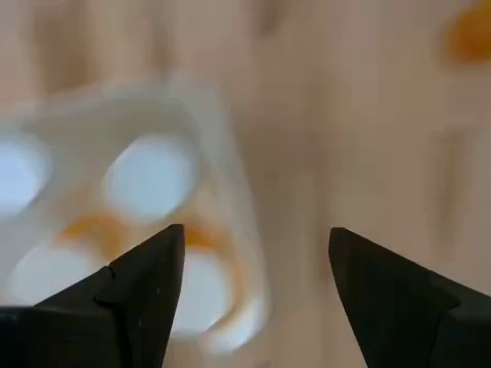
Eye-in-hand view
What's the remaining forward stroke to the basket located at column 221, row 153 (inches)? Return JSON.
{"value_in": 5}
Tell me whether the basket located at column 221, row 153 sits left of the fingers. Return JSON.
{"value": true}
